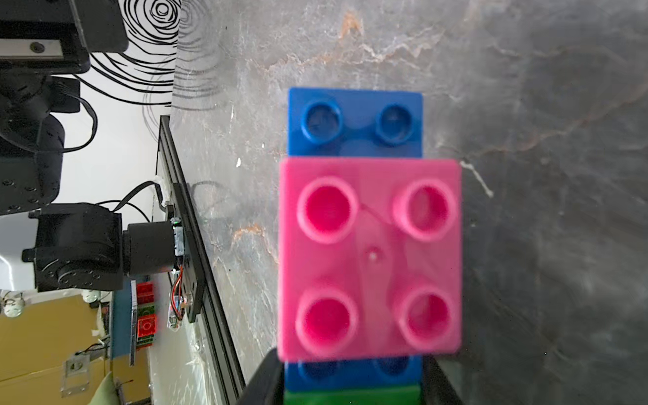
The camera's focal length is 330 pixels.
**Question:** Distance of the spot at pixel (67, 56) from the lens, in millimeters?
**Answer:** 194

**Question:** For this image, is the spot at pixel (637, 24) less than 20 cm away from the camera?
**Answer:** yes

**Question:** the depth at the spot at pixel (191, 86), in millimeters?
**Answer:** 465

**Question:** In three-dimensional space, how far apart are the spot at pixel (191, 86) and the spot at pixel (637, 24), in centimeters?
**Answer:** 48.4

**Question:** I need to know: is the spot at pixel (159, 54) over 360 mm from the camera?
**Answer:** yes

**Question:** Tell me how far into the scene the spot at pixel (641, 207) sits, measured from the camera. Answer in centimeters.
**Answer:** 7.0

